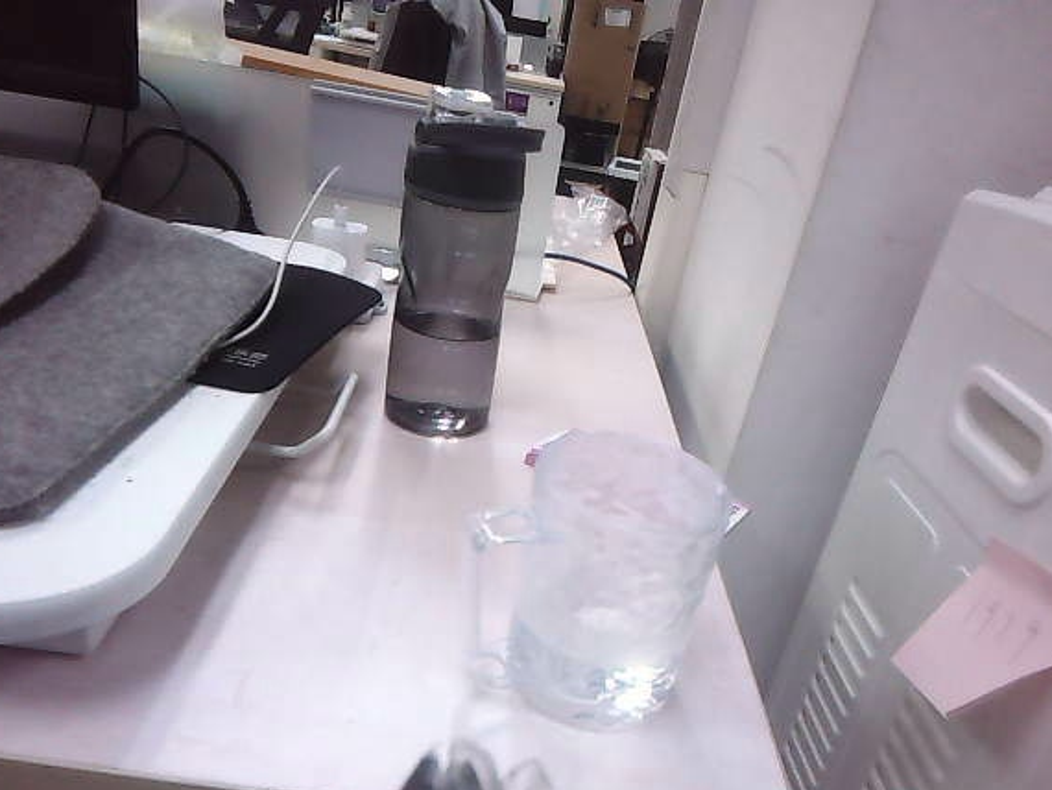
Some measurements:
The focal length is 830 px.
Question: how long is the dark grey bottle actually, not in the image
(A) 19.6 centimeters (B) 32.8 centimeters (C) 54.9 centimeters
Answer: A

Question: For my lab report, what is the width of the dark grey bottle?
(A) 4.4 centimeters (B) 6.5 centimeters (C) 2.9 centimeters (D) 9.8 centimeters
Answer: B

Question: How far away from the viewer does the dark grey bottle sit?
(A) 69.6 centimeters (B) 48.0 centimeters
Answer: B

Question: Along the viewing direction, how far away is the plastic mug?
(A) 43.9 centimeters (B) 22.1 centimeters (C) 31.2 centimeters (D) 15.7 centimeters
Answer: C

